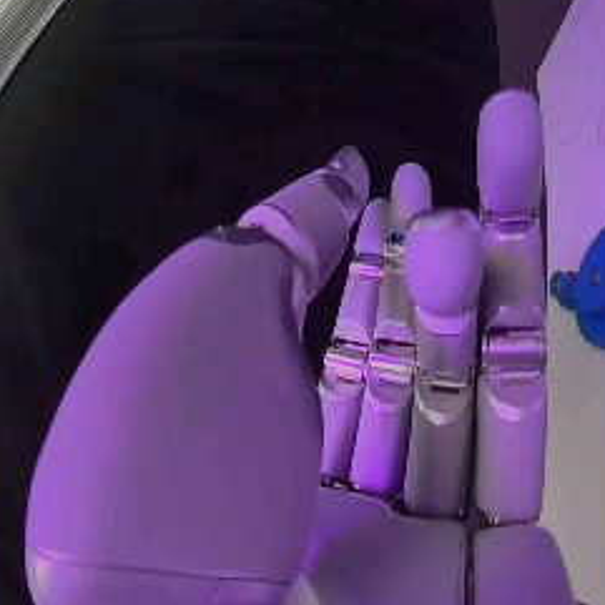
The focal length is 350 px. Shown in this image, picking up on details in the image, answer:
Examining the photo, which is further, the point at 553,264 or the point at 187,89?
the point at 187,89

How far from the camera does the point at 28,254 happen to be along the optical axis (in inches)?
26.52

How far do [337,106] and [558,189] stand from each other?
54.0cm

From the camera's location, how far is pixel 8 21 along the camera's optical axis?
83.0 centimetres

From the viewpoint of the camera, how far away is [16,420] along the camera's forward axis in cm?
58.3

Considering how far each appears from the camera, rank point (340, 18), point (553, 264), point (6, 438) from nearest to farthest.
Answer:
1. point (553, 264)
2. point (6, 438)
3. point (340, 18)

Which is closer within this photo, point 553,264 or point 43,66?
point 553,264

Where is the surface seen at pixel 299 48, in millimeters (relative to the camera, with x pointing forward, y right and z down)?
(740, -2, -503)

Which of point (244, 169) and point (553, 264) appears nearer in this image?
point (553, 264)

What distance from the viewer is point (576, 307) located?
17.9cm

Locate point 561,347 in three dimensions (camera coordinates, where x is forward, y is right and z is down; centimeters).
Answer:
(20.5, 19.0, 2.8)

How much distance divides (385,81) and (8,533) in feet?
3.935

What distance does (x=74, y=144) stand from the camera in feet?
2.447

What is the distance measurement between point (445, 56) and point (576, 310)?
0.734 m

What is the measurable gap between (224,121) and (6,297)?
664mm

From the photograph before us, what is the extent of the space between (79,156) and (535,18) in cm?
98.7

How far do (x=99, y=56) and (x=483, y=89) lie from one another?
3.640 feet

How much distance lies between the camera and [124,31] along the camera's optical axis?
849 mm

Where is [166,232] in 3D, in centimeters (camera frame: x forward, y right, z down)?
(65.4, -28.1, -11.7)

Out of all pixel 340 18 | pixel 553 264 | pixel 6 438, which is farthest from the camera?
pixel 340 18

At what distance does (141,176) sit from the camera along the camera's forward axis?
2.276 ft

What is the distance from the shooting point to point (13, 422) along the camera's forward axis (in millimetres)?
581

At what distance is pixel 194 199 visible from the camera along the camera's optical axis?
66.5 centimetres
